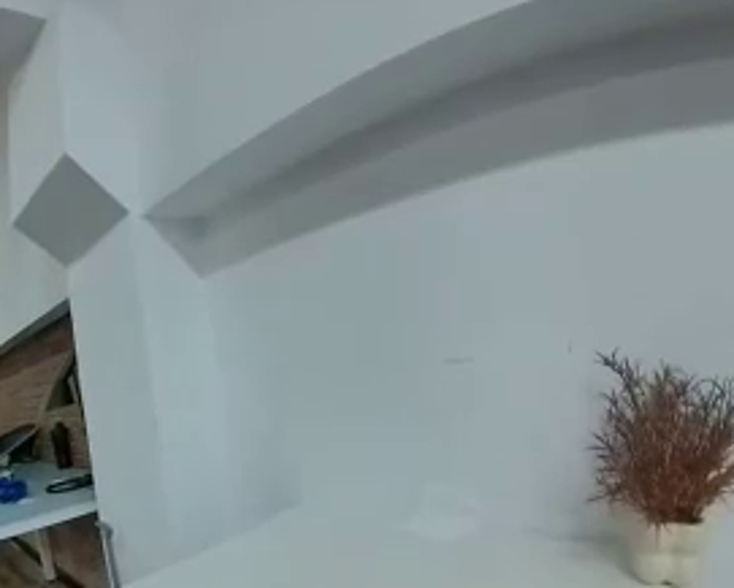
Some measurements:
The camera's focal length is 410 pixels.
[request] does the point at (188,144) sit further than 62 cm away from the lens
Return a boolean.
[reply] True
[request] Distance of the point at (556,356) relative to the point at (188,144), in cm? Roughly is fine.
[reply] About 78 cm
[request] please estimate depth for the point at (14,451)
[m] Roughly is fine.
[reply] About 1.29 m
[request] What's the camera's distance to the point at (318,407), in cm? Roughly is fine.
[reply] About 83 cm
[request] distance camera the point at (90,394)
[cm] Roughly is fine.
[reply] About 94 cm
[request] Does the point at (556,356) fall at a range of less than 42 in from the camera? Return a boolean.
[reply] True
